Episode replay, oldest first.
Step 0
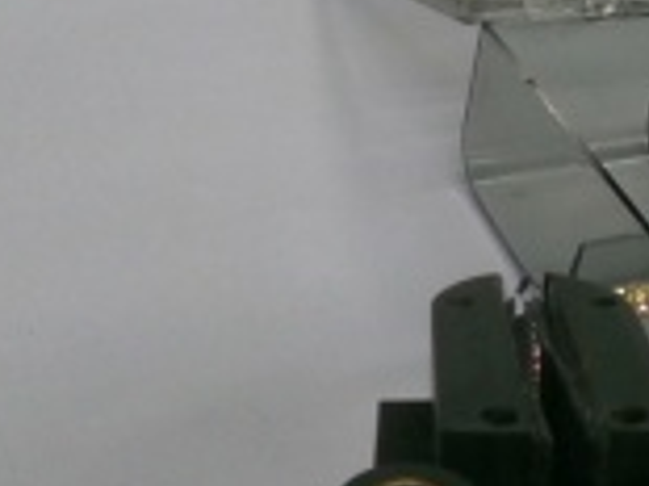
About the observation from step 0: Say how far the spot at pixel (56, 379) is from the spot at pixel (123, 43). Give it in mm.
126
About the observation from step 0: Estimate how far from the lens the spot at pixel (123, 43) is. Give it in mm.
282
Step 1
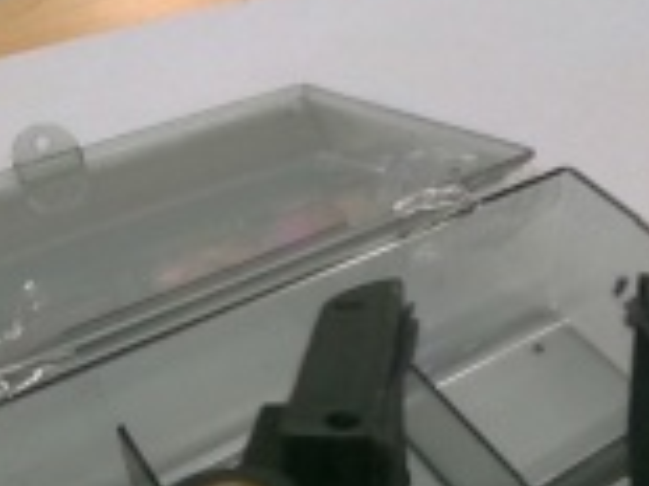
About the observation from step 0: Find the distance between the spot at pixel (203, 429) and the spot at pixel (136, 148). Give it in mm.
92
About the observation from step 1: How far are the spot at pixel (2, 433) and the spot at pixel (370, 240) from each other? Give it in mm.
83
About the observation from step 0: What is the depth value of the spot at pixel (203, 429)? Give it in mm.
183
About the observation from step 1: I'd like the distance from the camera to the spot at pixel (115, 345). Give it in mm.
175
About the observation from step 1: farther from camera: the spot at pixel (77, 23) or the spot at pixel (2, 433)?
spot at pixel (77, 23)
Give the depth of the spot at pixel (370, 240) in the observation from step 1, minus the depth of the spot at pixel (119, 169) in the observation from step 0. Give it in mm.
-39
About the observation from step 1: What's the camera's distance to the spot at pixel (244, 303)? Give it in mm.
187
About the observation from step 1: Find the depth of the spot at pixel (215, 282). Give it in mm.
190
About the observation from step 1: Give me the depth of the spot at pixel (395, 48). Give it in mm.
361
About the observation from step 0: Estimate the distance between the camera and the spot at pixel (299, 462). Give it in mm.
178
